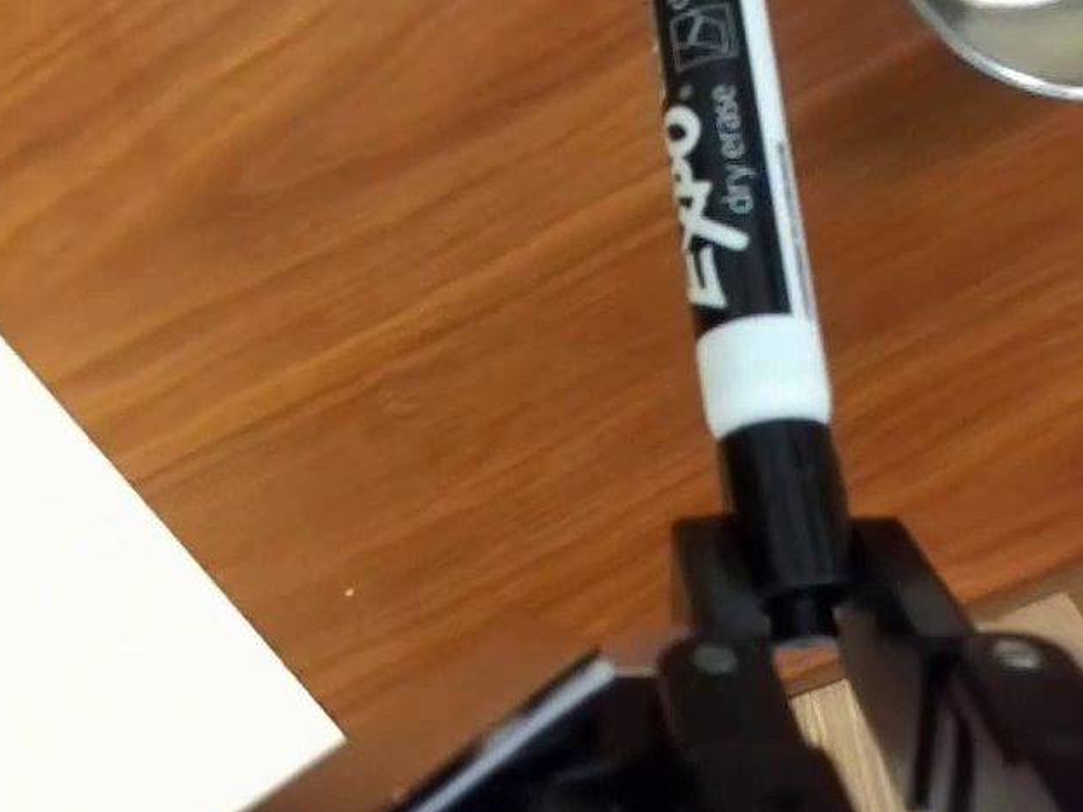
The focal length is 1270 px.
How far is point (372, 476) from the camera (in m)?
0.36
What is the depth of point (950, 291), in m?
0.34
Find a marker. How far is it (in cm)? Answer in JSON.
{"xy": [744, 255], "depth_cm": 16.6}
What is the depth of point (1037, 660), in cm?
13.0
